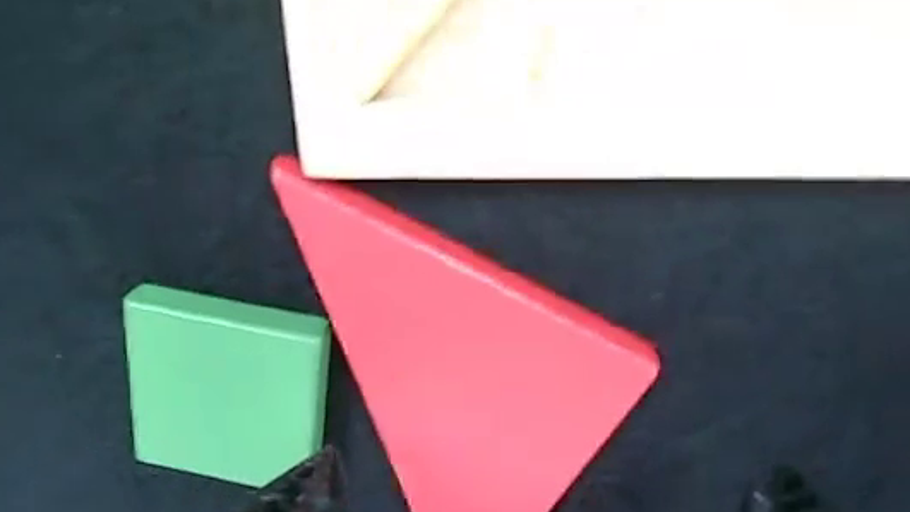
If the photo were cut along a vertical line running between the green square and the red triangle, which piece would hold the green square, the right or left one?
left
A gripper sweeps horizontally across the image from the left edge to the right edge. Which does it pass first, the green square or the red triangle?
the green square
